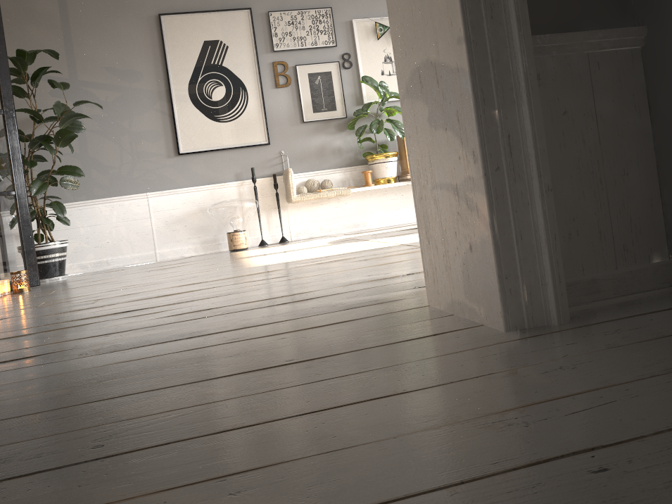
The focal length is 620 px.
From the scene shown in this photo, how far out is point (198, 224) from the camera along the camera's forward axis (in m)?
5.45

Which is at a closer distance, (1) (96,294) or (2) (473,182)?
(2) (473,182)

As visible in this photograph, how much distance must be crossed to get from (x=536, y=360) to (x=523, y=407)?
23cm

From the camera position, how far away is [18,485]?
33.1 inches

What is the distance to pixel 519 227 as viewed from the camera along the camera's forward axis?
1.26 metres

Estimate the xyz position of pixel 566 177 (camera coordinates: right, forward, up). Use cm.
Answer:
(50, 133, 16)

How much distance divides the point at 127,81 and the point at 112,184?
0.90 metres

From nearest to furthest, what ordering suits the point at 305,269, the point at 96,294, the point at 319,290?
the point at 319,290 < the point at 305,269 < the point at 96,294

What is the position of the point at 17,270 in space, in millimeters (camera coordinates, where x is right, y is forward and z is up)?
(-2132, 4186, -123)

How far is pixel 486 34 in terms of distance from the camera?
4.02ft

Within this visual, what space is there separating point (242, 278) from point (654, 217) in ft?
6.63

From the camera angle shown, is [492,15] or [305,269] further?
[305,269]

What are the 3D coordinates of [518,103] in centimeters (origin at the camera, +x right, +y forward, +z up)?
(37, 124, 30)

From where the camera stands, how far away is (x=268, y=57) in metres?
5.51

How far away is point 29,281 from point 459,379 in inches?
155

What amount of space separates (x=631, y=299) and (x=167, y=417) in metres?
0.98

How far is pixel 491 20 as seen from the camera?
1.23 meters

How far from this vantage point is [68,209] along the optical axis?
205 inches

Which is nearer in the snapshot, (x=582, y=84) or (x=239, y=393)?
(x=239, y=393)

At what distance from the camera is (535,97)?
1231 mm

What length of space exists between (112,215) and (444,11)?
4535 mm

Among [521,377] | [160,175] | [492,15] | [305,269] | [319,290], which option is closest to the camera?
[521,377]

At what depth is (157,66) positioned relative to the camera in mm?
5303
